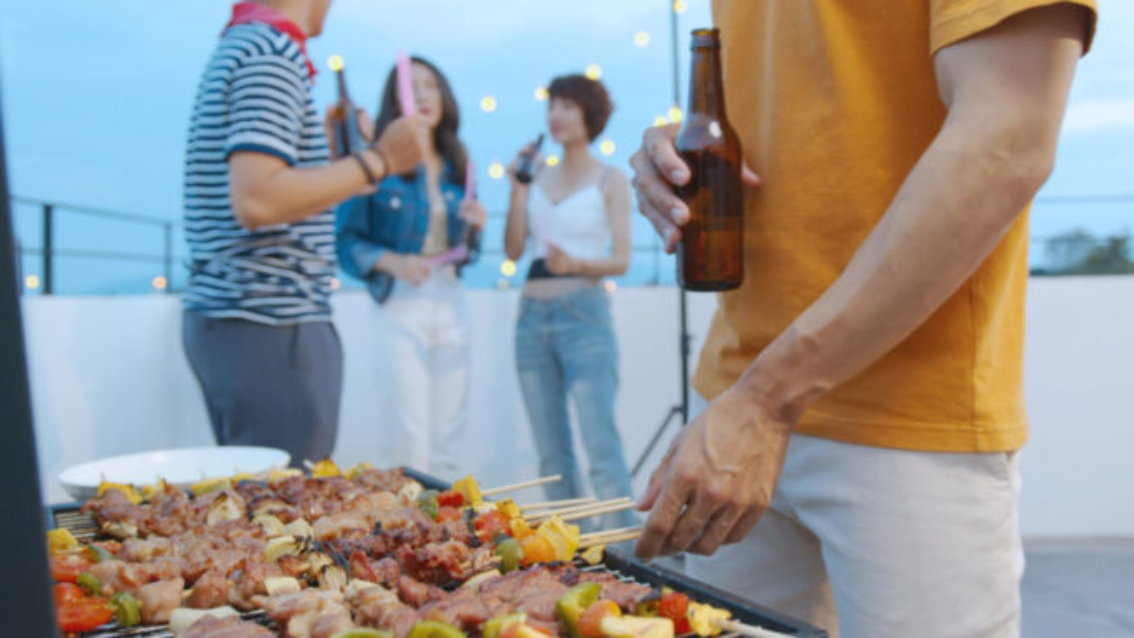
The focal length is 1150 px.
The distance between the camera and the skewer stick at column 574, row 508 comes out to 1.043 m.
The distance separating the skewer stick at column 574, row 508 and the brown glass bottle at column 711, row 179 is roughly 0.322 m.
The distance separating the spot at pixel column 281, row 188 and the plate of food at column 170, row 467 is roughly 0.329 m.
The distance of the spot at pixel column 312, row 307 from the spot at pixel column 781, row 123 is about 0.637 m.
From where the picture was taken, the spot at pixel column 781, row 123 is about 0.971 m away.
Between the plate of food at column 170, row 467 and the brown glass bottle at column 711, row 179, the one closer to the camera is the brown glass bottle.
